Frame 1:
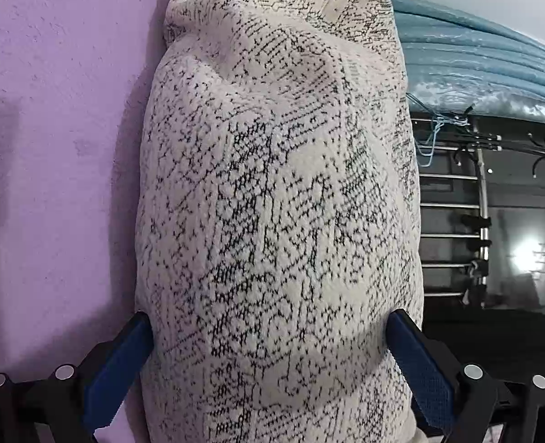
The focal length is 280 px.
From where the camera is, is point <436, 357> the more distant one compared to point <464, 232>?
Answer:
No.
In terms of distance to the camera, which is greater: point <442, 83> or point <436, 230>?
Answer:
Point <436, 230>.
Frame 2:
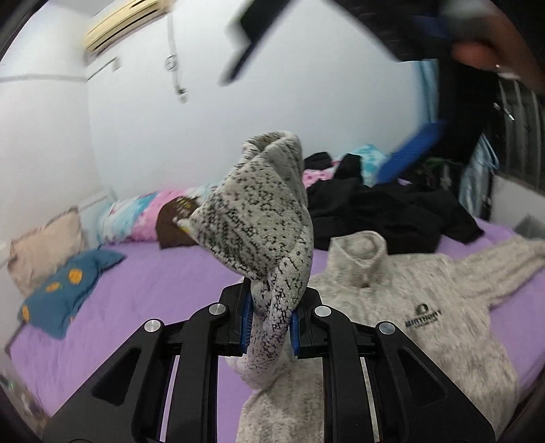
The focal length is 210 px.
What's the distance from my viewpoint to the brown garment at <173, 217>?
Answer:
98.2 cm.
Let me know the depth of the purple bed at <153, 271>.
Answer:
77.3 cm.
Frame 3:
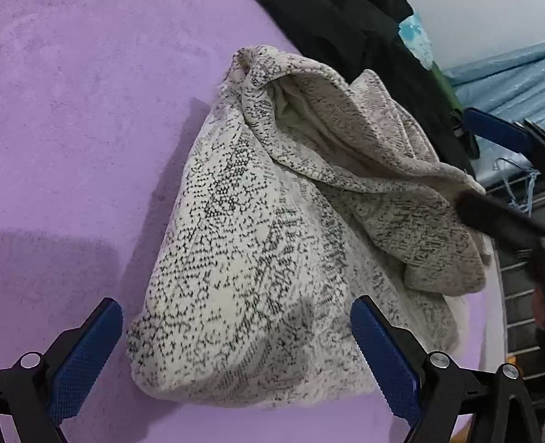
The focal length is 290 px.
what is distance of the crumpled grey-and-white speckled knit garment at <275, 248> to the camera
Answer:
14.3 cm.
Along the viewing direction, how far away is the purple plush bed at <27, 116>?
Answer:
13.0 cm.
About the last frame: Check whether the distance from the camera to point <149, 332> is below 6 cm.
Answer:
No.
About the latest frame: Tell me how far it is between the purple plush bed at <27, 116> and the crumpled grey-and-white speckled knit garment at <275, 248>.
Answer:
18.3 cm.
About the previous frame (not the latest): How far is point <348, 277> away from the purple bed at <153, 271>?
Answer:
75.3 cm.
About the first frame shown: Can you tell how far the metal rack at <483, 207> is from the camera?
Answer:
101.1 cm.
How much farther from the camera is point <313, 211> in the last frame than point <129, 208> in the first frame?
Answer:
7.5 cm.
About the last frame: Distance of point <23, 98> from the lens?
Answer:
12.9 cm.
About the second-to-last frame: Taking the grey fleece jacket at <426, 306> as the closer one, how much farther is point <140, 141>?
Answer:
89.9 cm.
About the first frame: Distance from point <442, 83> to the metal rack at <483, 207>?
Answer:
58.8 cm.
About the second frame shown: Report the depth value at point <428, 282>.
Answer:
38.9 cm.
